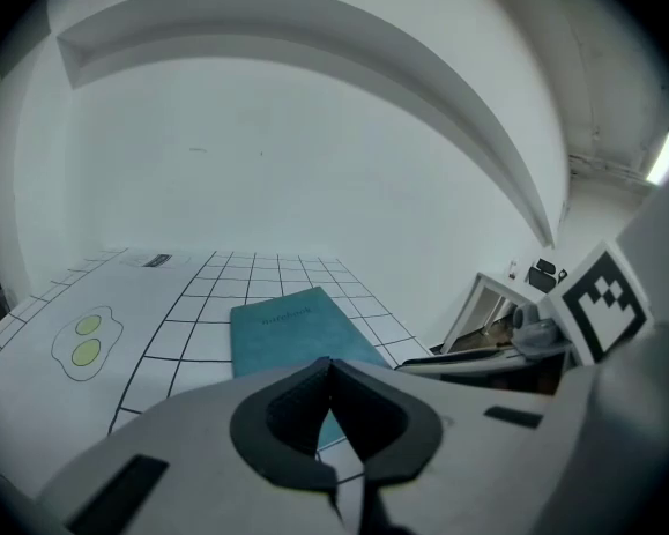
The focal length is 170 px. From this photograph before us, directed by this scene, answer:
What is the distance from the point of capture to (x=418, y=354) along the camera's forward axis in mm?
235

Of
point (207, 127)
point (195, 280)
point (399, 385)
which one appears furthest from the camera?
point (207, 127)

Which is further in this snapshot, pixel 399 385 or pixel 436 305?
pixel 436 305

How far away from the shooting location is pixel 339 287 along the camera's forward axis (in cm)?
40.0

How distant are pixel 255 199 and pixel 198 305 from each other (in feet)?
1.076

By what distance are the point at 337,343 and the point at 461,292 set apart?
3.999 feet

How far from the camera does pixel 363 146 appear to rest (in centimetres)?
48.1

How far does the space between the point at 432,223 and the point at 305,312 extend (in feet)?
2.331

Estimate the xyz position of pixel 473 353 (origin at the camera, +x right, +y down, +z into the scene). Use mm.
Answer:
(127, 77, 126)

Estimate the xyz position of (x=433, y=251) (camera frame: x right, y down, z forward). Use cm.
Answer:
(47.3, -7.9, 77.2)

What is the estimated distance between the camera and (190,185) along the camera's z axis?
36.0cm

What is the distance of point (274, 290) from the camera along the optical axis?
325 millimetres

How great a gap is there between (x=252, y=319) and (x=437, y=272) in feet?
2.964

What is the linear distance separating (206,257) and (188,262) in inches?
2.10

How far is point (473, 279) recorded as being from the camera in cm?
104.4

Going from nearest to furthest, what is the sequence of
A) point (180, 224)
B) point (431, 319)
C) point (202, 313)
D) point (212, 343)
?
point (212, 343) → point (202, 313) → point (180, 224) → point (431, 319)

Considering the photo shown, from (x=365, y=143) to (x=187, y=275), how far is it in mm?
599

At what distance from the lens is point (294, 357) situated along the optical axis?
0.169m

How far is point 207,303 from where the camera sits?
0.240 m

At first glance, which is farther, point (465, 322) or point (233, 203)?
point (465, 322)

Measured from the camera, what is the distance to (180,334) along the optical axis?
0.170 metres

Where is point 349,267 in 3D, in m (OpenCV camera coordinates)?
(0.055, 0.000, 0.637)
